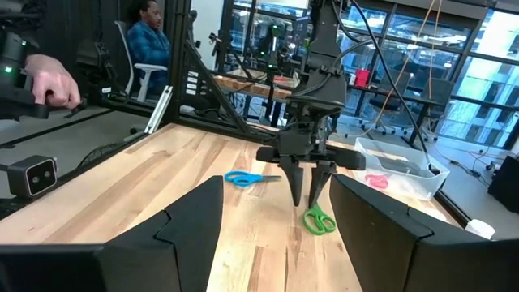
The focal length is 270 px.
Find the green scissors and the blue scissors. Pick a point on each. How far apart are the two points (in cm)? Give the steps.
Green scissors: at (323, 221), depth ≈ 46.0 cm
Blue scissors: at (240, 178), depth ≈ 53.8 cm
Gap in the image plane ≈ 16.3 cm
Depth gap = 53.8 − 46.0 = 7.8 cm
Distance = √(gap in the image plane² + depth gap²) = √(16.3² + 7.8²) = 18.1 cm
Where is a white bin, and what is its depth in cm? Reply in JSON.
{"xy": [399, 162], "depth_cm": 73.8}
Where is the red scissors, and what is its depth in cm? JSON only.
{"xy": [377, 181], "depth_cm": 62.1}
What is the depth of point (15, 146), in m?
2.030
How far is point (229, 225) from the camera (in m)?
0.403
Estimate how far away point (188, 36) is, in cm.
69.1
